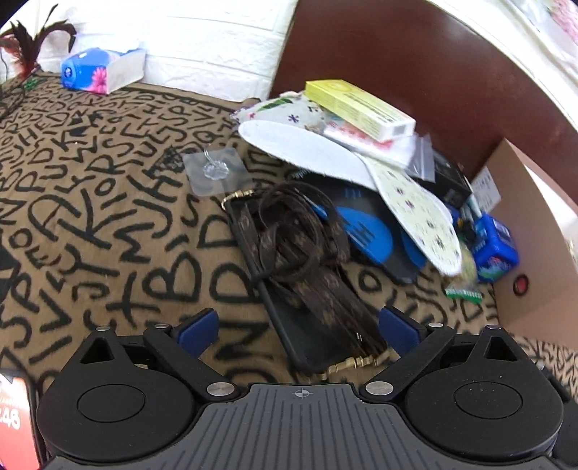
The range from the camera to pixel column 246, row 310 is 0.175m.
Of pixel column 185, row 39 and pixel column 175, row 142, nearest the camera position is pixel column 175, row 142.
The distance of pixel column 395, row 371 from pixel column 399, row 55 is about 0.377m.
From the viewpoint of this photo, pixel column 395, row 371 is 0.068m away.
The z-distance from the camera to pixel column 399, row 55 is 0.280m.
Straight-line distance, pixel column 526, row 187 to pixel column 246, row 310: 0.352m.
Checking pixel column 526, row 187 against pixel column 133, row 316, the farther from the camera turns out to be pixel column 526, row 187.
Taking depth into account, pixel column 175, row 142 and pixel column 185, row 39 are 0.231m apart.
